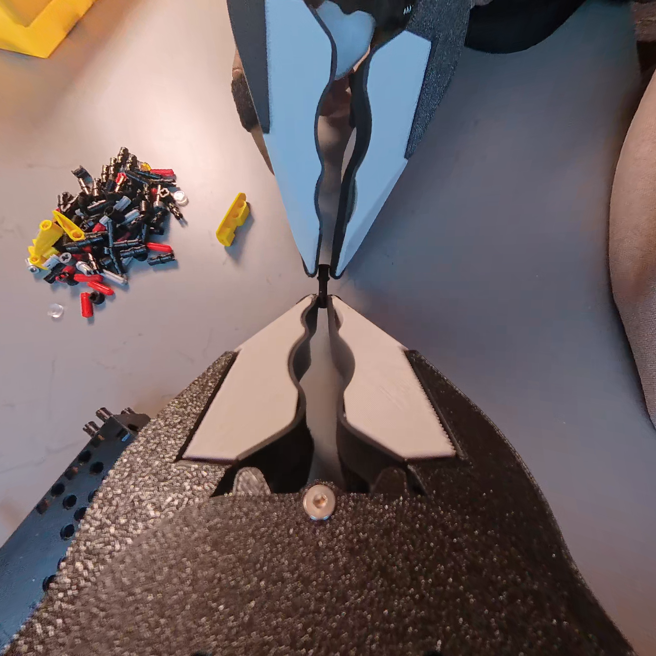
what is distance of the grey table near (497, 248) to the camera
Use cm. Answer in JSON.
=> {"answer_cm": 17.1}
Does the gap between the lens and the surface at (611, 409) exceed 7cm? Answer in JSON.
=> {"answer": true}
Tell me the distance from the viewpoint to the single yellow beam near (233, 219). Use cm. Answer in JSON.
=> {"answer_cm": 17.8}
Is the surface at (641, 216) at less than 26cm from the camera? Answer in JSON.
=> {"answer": true}
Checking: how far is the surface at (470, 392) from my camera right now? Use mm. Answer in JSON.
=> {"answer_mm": 149}
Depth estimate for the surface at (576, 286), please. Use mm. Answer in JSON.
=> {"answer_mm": 162}
